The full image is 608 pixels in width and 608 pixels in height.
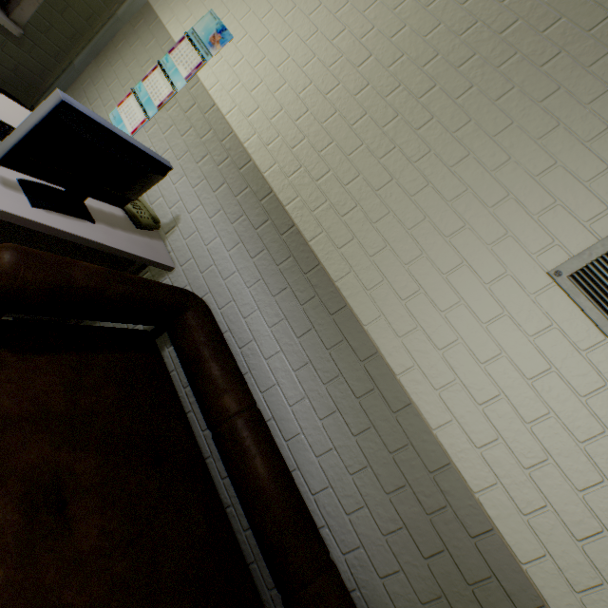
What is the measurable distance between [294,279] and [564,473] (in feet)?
4.20

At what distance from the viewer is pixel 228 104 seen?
5.99 feet

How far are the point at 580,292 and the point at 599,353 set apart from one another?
8.9 inches

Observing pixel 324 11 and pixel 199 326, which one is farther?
pixel 324 11

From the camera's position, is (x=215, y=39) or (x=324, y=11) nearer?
(x=324, y=11)

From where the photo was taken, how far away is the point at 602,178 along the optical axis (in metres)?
1.14

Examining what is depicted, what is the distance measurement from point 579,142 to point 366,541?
180cm

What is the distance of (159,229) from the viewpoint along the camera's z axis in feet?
5.98

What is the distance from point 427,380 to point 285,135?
1.43 metres

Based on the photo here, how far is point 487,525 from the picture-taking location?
112cm

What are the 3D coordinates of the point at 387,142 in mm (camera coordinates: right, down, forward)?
(397, -770, 1453)

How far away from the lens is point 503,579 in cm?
108

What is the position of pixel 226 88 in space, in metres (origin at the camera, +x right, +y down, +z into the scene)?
(-0.47, -1.31, 1.85)

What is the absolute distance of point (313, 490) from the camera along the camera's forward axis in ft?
4.43

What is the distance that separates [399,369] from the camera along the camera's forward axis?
4.25ft

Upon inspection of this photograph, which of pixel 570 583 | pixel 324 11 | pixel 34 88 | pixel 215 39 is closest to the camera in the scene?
pixel 570 583

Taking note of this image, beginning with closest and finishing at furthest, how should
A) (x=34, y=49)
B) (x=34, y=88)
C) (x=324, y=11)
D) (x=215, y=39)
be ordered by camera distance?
1. (x=324, y=11)
2. (x=215, y=39)
3. (x=34, y=49)
4. (x=34, y=88)

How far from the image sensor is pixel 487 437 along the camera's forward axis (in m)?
1.16

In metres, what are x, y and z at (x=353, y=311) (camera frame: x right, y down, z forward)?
(0.23, 0.03, 1.40)

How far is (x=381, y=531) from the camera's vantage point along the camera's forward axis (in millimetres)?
1236

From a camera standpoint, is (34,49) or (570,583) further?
(34,49)

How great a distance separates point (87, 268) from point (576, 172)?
186 cm

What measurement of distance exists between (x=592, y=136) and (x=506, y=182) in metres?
0.32
